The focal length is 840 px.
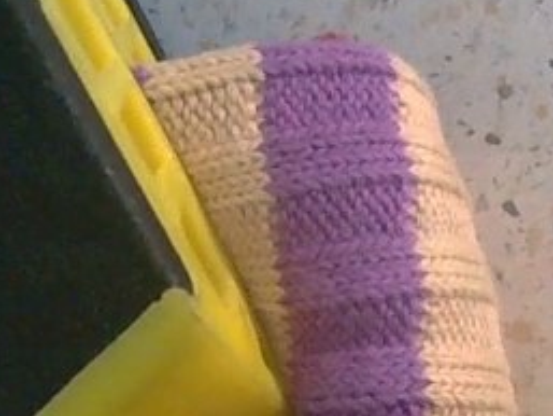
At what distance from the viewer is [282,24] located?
0.453 ft

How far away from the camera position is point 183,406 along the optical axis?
78 mm

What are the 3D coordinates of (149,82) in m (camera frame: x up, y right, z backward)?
(0.012, -0.013, -0.089)

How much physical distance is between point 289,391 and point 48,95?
0.041 meters

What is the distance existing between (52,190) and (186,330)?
16 millimetres

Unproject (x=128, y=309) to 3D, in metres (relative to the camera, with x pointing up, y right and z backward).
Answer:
(-0.008, -0.012, -0.069)

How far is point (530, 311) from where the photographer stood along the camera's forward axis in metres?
0.103

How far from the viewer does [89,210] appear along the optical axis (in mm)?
65

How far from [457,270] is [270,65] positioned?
0.094 feet

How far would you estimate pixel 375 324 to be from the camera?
3.35 inches

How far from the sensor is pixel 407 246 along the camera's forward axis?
0.281ft

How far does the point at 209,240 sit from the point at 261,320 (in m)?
0.011

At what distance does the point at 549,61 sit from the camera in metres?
0.109

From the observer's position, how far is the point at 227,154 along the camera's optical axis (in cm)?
8.8

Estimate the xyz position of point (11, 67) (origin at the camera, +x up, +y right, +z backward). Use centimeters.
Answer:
(0.9, -1.8, -6.0)

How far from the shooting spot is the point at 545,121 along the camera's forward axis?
108 millimetres
